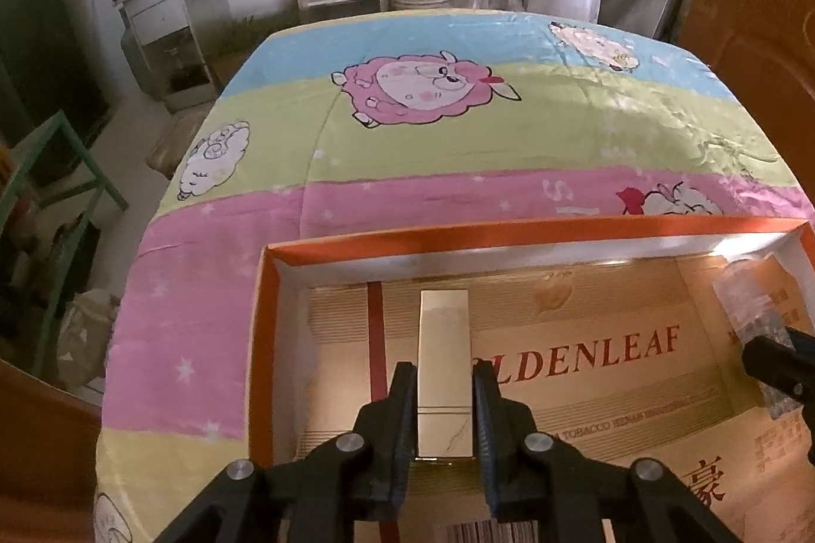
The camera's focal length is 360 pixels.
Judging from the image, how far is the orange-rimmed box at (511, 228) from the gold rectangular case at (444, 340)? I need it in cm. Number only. 4.7
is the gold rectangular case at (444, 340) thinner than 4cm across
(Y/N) Y
